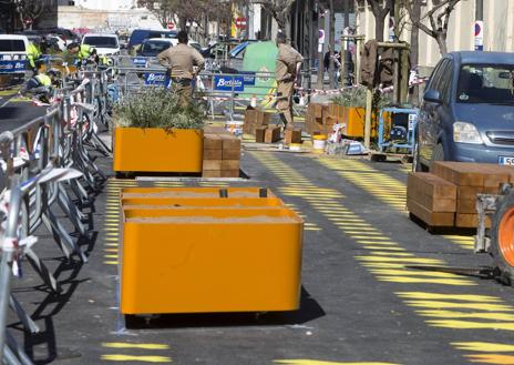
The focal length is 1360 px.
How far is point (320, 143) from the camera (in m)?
24.641
